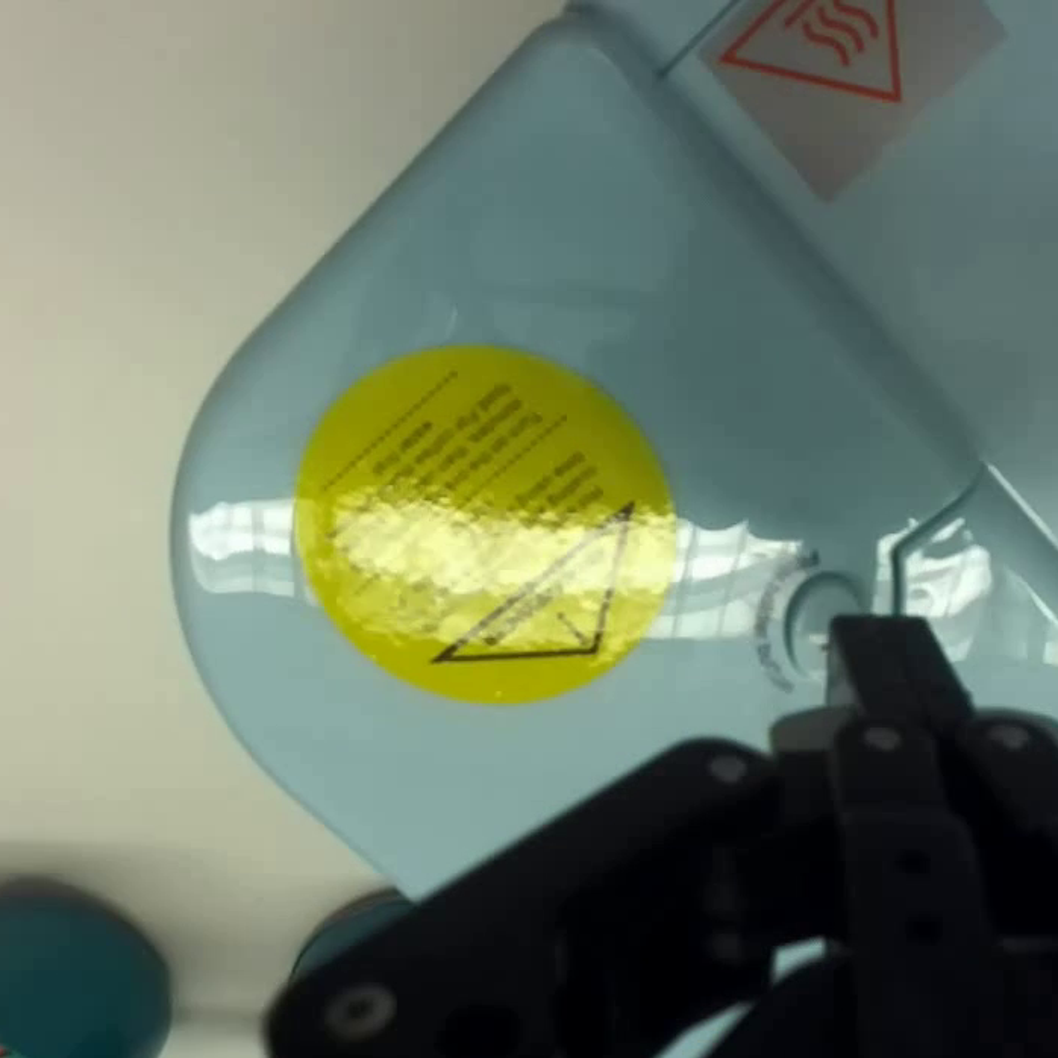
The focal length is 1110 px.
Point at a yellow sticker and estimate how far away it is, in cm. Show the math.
Location: (484, 522)
Opposite edges: (294, 524), (679, 524)
Size in the image = 679 - 294 = 385 px
True size ~ 6.6 cm
Distance = focal length * true size / size in the image = 1110 * 6.6 / 385 = 19.0 cm
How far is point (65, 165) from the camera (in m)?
0.363
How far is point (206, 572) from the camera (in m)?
0.194
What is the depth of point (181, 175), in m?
0.364
